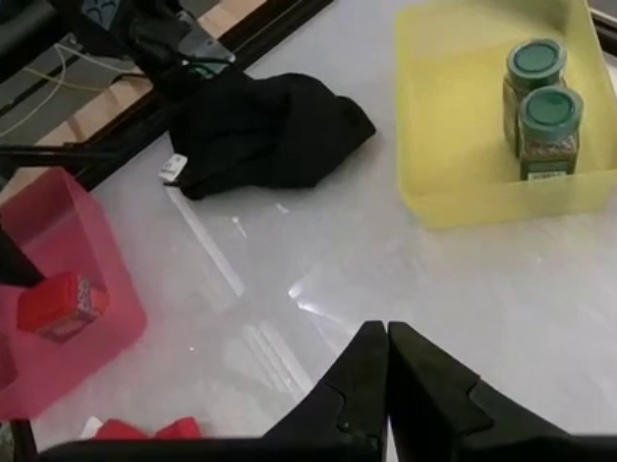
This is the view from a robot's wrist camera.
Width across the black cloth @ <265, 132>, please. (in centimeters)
11.9
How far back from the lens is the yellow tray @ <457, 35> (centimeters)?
52.9
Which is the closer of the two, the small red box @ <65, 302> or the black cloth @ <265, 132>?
small red box
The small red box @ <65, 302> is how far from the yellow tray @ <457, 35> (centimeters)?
50.0
